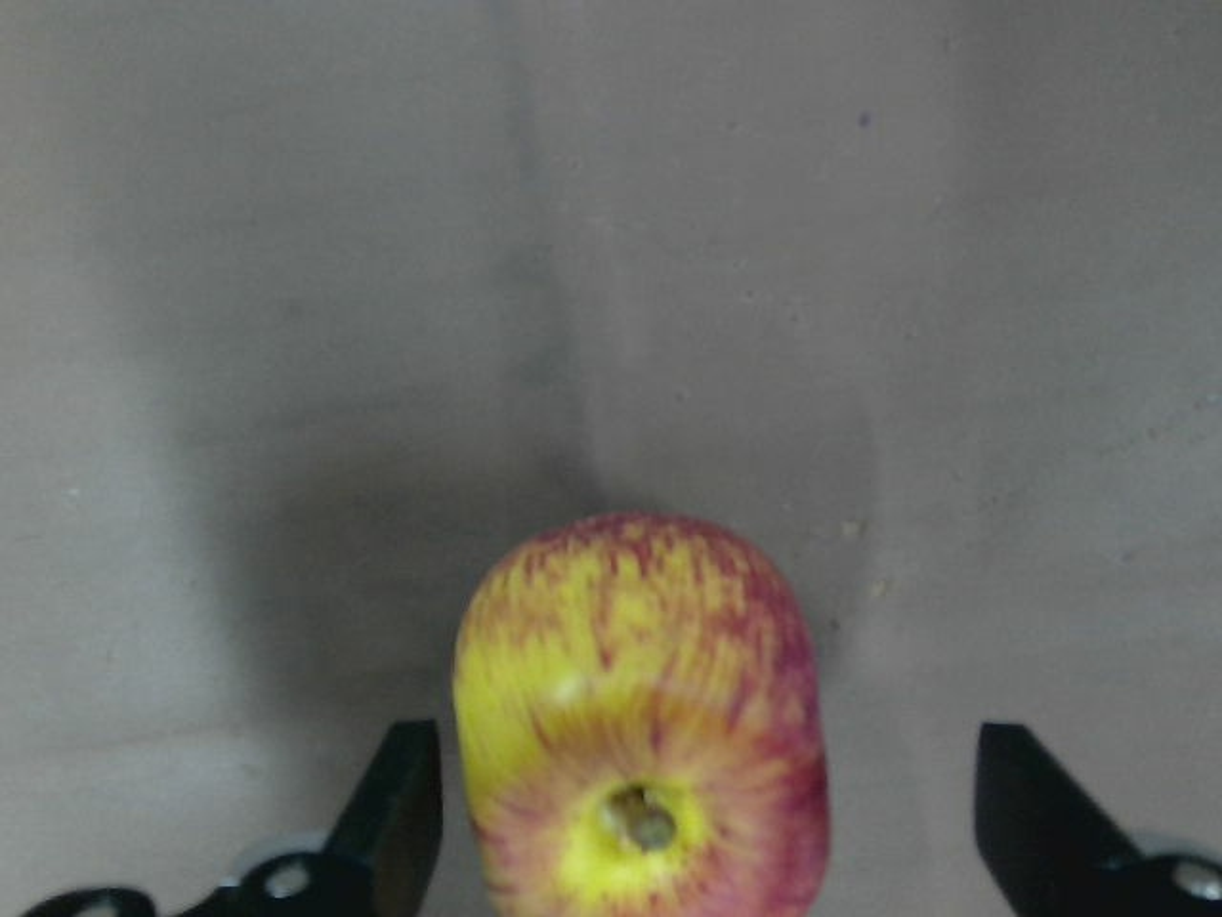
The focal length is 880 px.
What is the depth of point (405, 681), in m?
0.204
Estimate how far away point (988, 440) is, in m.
0.191
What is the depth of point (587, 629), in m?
0.138
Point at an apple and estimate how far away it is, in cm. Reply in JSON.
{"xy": [638, 696], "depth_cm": 13.4}
